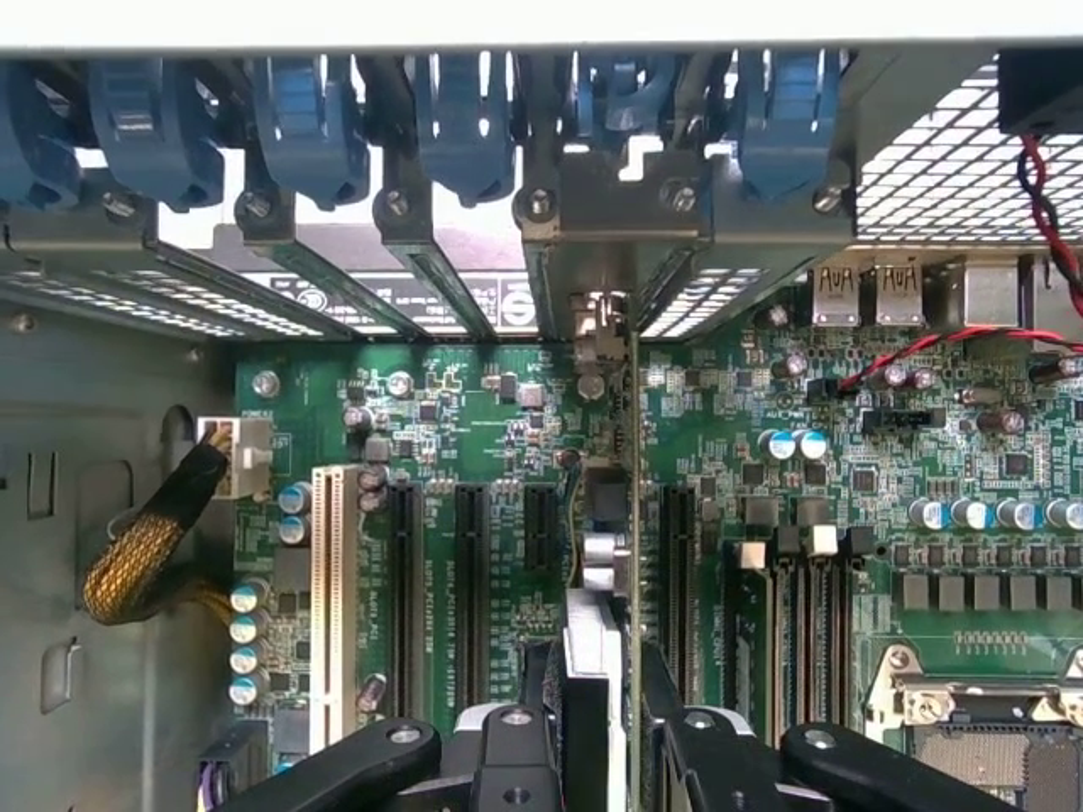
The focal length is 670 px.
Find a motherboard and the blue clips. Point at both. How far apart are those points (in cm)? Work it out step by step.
Motherboard: pixel (457, 425), depth ≈ 20.6 cm
Blue clips: pixel (467, 127), depth ≈ 8.1 cm
Difference across the image ≈ 4.2 cm
Depth difference = 20.6 − 8.1 = 12.5 cm
Total distance = √(difference across the image² + depth difference²) = √(4.2² + 12.5²) = 13.2 cm
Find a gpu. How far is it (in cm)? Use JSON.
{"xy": [615, 510], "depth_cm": 14.4}
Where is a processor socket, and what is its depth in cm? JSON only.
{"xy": [990, 743], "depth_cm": 19.7}
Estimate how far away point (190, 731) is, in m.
0.19
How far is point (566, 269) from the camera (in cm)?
11.3
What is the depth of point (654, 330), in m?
0.18
